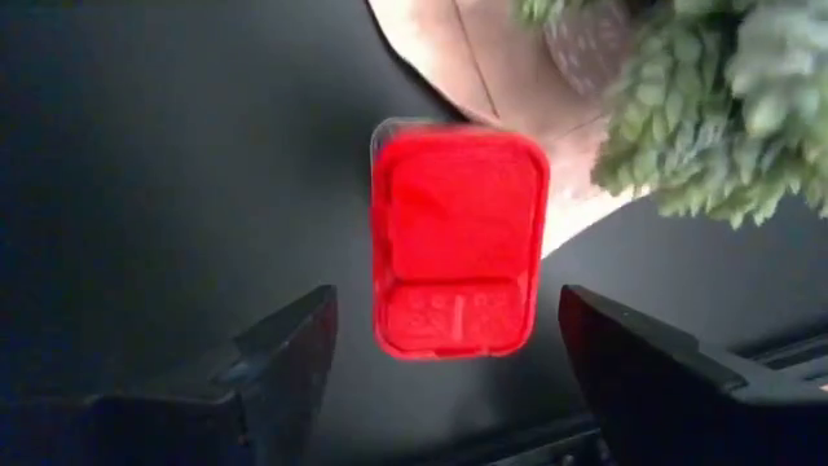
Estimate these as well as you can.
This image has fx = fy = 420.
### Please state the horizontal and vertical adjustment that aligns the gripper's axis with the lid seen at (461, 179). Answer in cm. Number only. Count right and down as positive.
0.1, -3.1

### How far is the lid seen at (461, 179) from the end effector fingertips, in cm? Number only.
3.2

